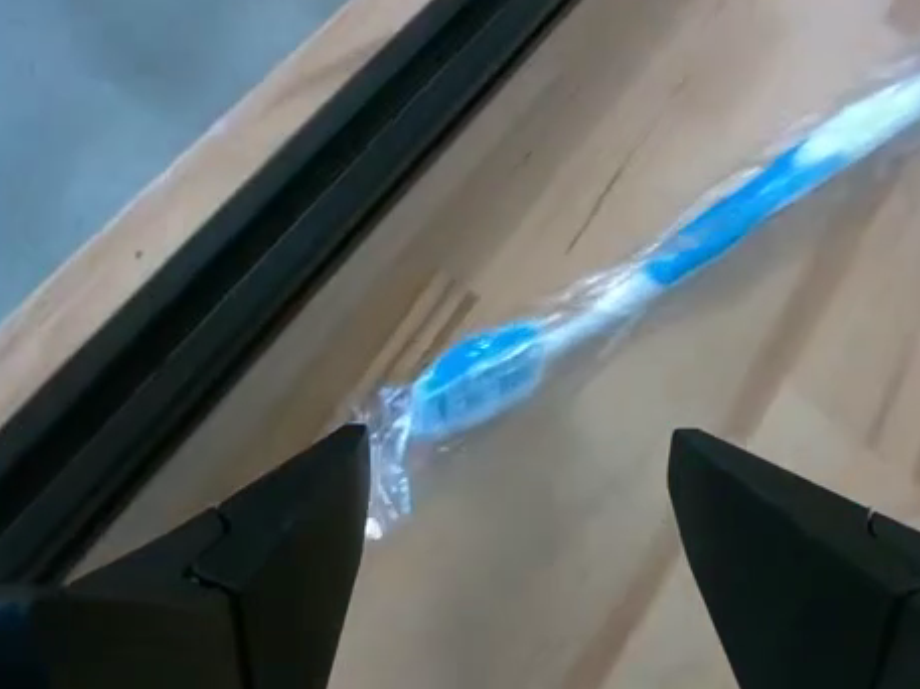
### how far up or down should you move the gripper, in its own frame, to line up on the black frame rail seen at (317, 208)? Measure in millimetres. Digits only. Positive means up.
38

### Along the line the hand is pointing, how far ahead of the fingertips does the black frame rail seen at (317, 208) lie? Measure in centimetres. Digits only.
4.0

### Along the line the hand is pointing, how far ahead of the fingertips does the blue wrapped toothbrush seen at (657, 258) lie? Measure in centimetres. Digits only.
5.2

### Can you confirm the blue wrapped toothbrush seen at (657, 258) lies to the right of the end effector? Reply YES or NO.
YES.

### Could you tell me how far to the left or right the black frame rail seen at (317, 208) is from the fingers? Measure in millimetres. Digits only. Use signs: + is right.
-40

